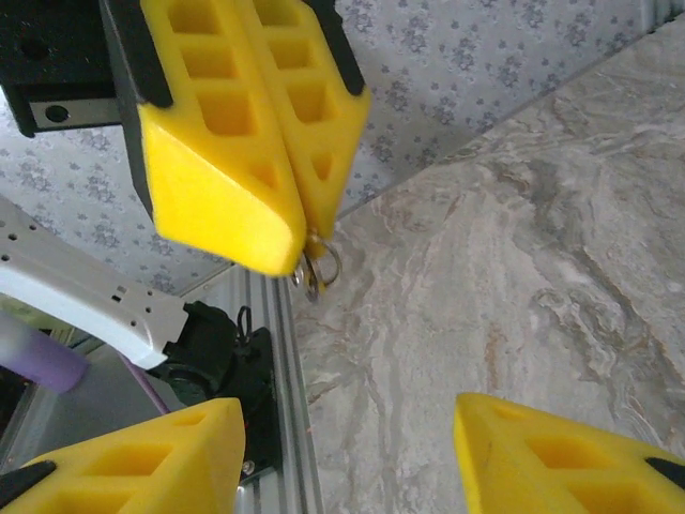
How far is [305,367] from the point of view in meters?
0.504

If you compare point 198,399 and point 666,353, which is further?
point 198,399

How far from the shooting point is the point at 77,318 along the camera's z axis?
1.194 feet

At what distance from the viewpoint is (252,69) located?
87 mm

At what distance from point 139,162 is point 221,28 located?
0.033 meters

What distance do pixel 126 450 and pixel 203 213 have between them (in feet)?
0.149

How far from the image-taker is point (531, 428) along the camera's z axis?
0.239 feet

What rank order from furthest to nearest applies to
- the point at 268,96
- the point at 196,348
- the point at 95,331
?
1. the point at 196,348
2. the point at 95,331
3. the point at 268,96

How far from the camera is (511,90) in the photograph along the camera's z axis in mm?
679

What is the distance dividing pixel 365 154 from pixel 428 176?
12.1 cm

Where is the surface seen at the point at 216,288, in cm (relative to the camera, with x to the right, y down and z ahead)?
(-21.9, 5.4, 72.0)

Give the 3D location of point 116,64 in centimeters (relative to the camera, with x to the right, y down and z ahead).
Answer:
(-4.7, -4.0, 8.6)

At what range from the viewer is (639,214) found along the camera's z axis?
1.364ft

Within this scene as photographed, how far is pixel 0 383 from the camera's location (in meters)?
0.881

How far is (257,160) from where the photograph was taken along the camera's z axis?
80mm

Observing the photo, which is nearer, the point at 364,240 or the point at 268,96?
the point at 268,96

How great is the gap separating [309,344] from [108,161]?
16.05 inches
